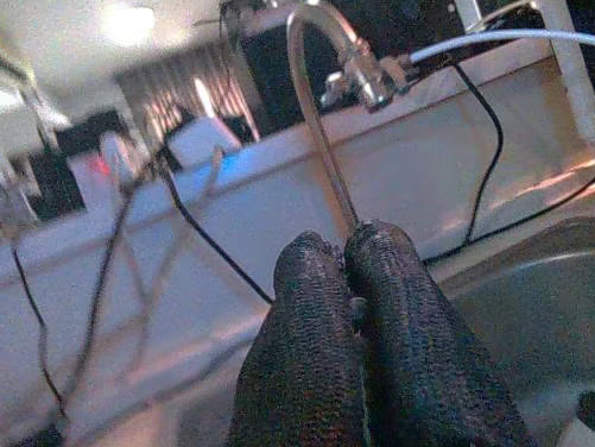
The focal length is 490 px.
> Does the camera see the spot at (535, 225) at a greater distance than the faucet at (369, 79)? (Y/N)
Y
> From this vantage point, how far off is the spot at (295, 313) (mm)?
I'd say 70 millimetres.
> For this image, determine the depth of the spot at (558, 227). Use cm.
Its depth is about 57.9 centimetres.
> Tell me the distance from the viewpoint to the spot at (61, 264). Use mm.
I'd say 521 millimetres.
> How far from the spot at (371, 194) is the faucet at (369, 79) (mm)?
About 260 millimetres, straight-line.
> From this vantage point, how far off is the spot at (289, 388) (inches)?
About 2.4 inches.
